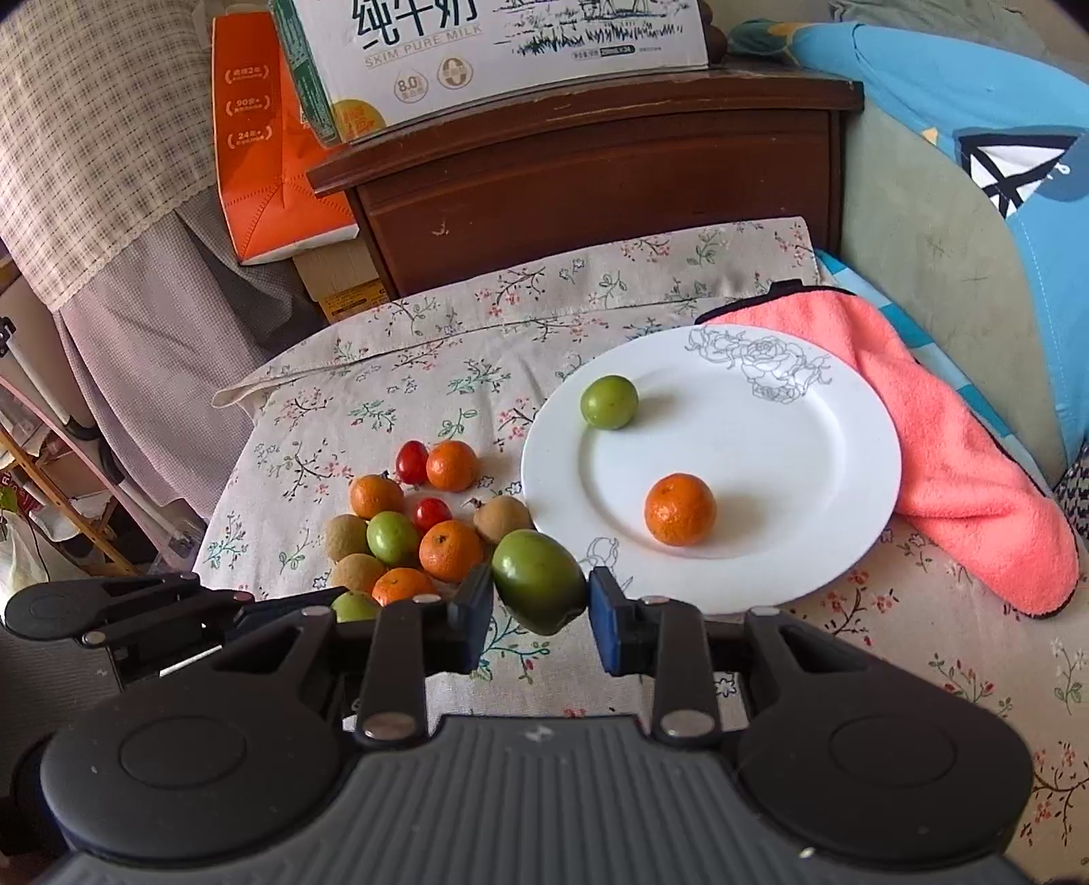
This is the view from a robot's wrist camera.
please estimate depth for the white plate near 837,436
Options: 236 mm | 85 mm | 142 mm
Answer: 236 mm
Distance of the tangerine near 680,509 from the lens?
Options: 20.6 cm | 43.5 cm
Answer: 20.6 cm
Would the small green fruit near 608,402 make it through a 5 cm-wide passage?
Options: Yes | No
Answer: Yes
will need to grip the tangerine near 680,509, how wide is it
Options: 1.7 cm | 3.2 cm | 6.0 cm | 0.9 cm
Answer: 3.2 cm
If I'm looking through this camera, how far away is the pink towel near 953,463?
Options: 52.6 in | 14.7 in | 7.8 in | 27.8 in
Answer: 7.8 in
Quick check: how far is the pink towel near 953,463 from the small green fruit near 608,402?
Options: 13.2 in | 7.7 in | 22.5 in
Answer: 7.7 in
